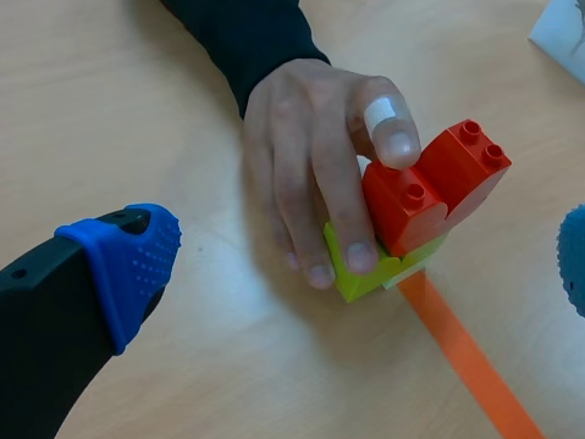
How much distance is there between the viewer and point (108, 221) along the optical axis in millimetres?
97

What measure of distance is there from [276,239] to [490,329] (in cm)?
13.1

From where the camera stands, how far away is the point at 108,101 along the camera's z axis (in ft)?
1.067

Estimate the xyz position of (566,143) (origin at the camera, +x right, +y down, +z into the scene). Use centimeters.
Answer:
(20.1, -5.6, 33.4)

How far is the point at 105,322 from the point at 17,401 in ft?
0.071

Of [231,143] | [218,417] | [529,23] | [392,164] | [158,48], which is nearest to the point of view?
[392,164]

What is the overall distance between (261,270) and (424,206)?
12.0cm

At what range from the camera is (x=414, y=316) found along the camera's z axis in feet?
0.874

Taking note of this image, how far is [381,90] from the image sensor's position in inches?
7.77

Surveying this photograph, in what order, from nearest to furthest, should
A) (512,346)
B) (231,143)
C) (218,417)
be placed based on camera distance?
1. (218,417)
2. (512,346)
3. (231,143)

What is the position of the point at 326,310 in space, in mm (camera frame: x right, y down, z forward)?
(19, 50, 265)

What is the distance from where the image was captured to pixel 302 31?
300 millimetres

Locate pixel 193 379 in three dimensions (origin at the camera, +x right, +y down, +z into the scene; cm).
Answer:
(-4.9, 8.0, 24.5)

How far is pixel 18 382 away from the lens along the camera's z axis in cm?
7.3

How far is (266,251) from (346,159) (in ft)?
0.302

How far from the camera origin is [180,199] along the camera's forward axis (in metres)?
0.293

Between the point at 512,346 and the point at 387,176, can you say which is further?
the point at 512,346

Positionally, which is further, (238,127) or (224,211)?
(238,127)

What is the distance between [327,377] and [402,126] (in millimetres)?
138

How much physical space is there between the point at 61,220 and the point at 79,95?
94mm

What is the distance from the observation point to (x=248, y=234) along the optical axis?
0.934 ft

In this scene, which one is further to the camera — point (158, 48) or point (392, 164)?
point (158, 48)

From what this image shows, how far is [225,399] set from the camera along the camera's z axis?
0.241 m
